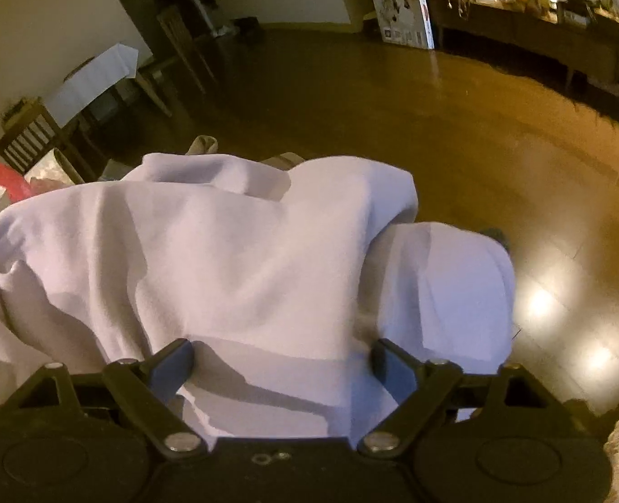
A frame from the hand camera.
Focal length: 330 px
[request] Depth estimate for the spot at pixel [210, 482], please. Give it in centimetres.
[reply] 4.1
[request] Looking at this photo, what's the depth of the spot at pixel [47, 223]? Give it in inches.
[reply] 6.0
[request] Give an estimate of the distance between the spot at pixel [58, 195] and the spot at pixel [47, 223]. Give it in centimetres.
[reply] 1.9
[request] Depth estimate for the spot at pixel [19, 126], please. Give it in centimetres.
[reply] 186.1
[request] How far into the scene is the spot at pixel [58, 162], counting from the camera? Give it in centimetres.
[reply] 97.0
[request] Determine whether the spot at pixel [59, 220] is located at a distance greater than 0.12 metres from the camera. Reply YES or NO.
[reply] YES
